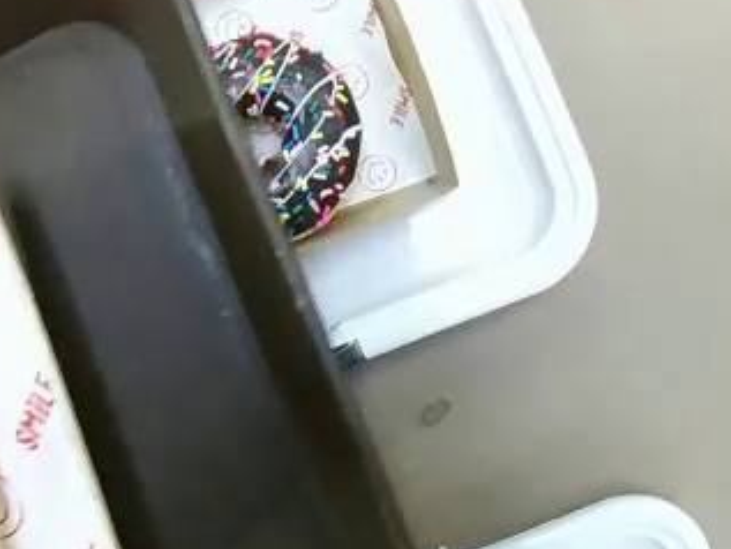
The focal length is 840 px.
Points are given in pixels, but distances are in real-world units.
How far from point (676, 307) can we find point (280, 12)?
0.238 meters

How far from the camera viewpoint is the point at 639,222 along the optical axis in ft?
1.293

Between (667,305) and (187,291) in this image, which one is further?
(667,305)

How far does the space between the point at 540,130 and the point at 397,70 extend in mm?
71

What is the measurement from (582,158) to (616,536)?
178 millimetres

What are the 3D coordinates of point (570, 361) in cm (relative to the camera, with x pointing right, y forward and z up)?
(10.0, 39.6, -4.1)

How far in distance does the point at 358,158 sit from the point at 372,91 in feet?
0.127

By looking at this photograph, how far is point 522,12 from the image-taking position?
0.367 m

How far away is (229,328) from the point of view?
212 millimetres

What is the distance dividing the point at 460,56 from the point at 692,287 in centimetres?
15.9

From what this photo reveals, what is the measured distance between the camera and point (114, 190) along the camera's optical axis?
0.213m

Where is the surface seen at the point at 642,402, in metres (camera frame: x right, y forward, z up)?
(0.138, 0.396, -0.061)

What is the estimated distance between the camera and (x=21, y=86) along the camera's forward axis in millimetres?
216

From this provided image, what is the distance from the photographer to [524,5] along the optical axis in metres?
0.393

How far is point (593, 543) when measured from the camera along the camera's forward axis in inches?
14.71

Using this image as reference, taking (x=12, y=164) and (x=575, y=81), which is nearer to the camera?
(x=12, y=164)

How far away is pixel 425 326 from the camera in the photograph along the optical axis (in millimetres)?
370

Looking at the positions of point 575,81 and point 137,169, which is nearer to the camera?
point 137,169

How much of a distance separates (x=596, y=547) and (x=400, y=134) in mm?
216

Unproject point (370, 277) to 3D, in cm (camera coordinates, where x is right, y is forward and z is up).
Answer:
(0.2, 37.8, -0.1)

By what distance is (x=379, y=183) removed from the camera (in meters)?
0.381
